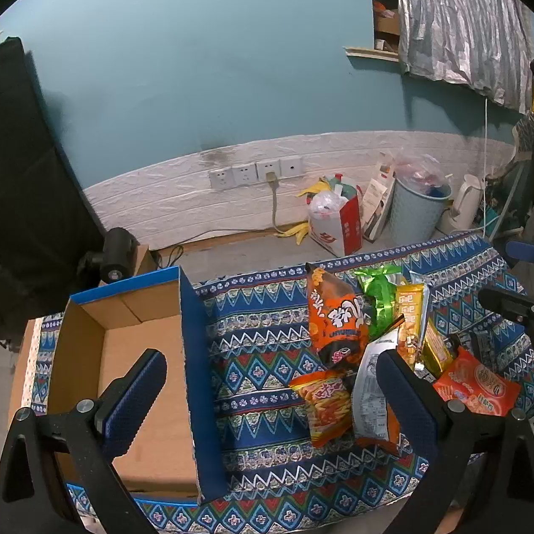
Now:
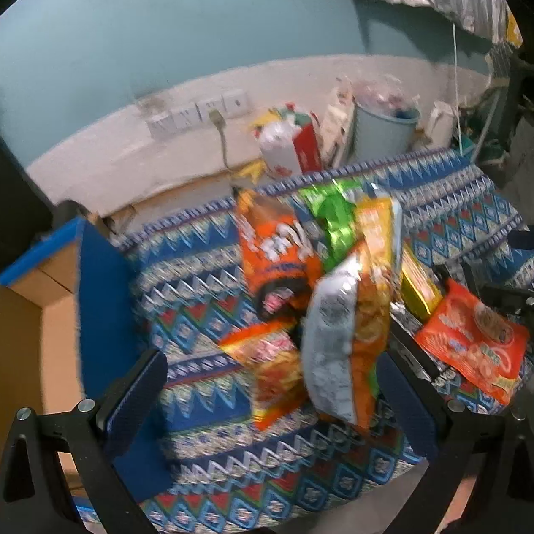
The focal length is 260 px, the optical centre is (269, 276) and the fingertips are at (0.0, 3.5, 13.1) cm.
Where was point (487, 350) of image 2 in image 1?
[483, 399]
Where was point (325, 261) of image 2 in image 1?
[368, 327]
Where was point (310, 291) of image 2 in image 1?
[361, 350]
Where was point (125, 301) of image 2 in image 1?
[202, 340]
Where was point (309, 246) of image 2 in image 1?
[362, 317]
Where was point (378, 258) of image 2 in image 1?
[409, 330]
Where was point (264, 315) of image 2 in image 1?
[328, 366]
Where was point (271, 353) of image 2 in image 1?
[329, 392]
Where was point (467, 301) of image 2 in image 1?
[471, 363]
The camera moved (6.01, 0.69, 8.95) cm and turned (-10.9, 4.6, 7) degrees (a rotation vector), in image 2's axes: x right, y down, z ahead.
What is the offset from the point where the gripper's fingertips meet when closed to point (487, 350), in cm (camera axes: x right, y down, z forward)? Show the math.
In image 1: (483, 399)
Lens distortion: too large to triangulate
Depth by eye ≈ 19.1 cm
Right of the camera ≈ 22.7 cm
Down from the camera ≈ 7.7 cm
From the fingertips = (right, down, depth) − fingertips = (22.7, 7.7, 19.1) − (0.0, 3.5, 13.1) = (22.7, 4.2, 6.0) cm
Would the fingertips close on that exact spot? no
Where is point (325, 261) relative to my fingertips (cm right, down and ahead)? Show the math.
In image 1: (368, 327)
Lens distortion: too large to triangulate
Depth by eye ≈ 28.5 cm
Right of the camera = (x − centre x) × depth ÷ focal length = (325 − 269) × 28.5 ÷ 260 = 6.1 cm
Down from the camera = (y − centre y) × depth ÷ focal length = (261 − 276) × 28.5 ÷ 260 = -1.6 cm
From the fingertips = (right, down, depth) − fingertips = (6.1, -1.6, 28.5) − (0.0, 3.5, 13.1) = (6.1, -5.1, 15.4) cm
Would the fingertips close on that exact spot? no
